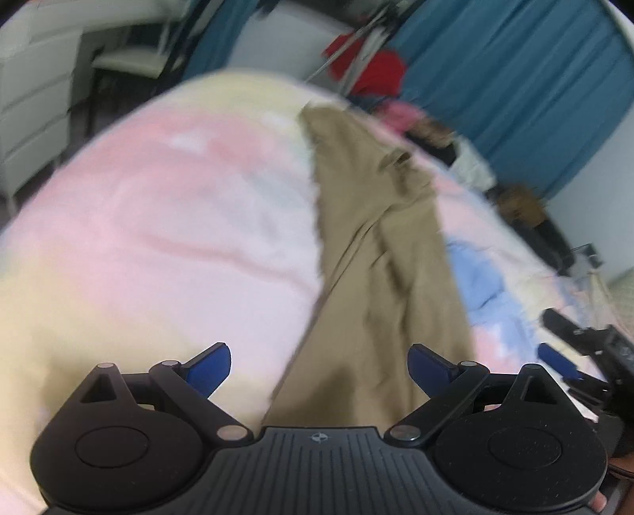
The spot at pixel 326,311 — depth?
0.244 m
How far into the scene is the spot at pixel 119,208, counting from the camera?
0.194 m
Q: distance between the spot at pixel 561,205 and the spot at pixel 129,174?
2.376 m
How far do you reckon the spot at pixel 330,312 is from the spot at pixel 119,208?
0.197 m
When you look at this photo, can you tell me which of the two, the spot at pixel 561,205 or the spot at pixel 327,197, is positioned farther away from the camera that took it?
The spot at pixel 561,205
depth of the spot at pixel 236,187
0.280 m
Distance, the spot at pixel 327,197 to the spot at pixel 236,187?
0.108 m
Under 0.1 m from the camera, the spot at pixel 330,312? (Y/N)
N
